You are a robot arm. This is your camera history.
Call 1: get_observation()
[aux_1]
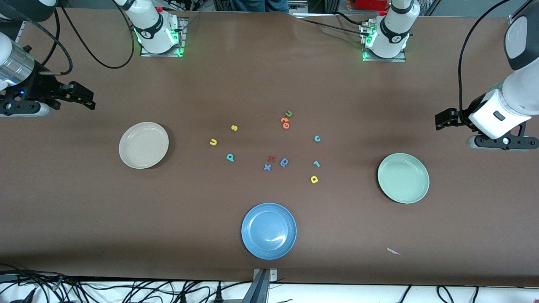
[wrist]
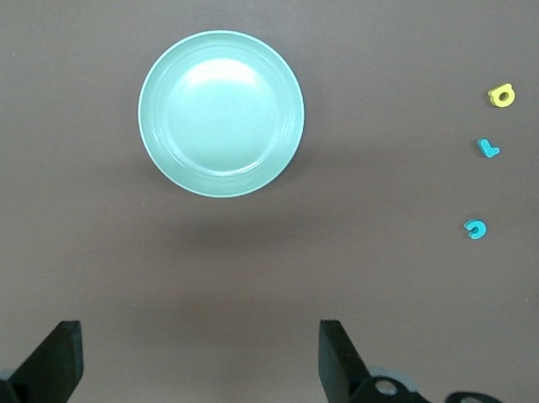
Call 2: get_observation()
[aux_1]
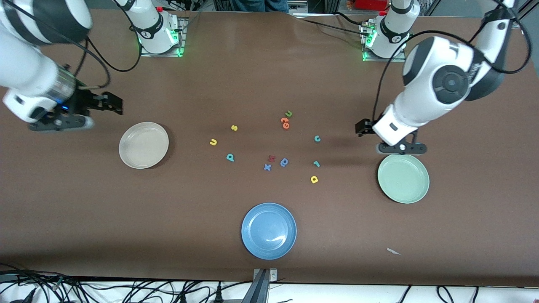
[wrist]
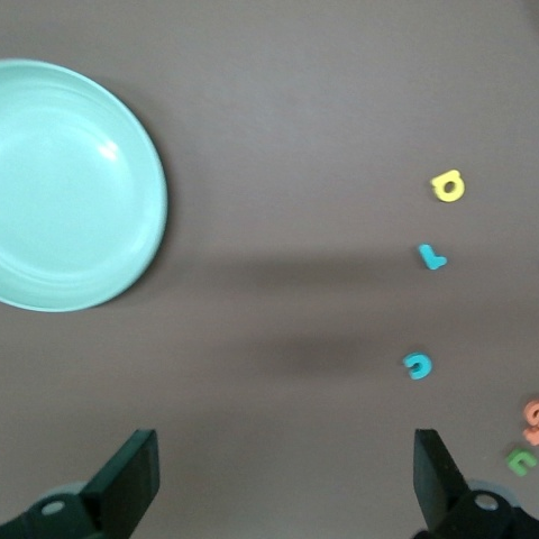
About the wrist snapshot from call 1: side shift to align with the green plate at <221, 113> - 0.004 m to the right
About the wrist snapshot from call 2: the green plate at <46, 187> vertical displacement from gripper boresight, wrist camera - 0.118 m up
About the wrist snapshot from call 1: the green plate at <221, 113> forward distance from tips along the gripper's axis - 0.344 m
